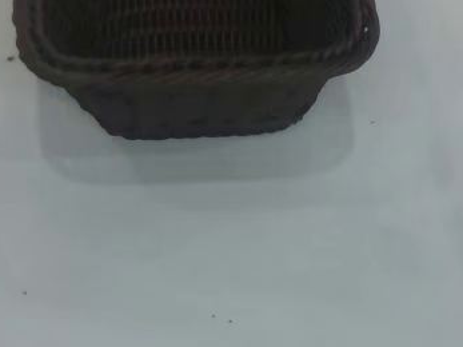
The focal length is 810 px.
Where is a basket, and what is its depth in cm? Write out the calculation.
Location: (200, 106)
Edge pixels: (12, 16), (378, 16)
Size in pixels = 378 - 12 = 366 px
True size ≈ 19.6 cm
Distance from the camera = focal length * true size / size in pixels = 810 * 19.6 / 366 = 43.4 cm
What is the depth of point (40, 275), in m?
0.473
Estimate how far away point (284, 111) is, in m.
0.494
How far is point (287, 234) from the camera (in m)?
0.500
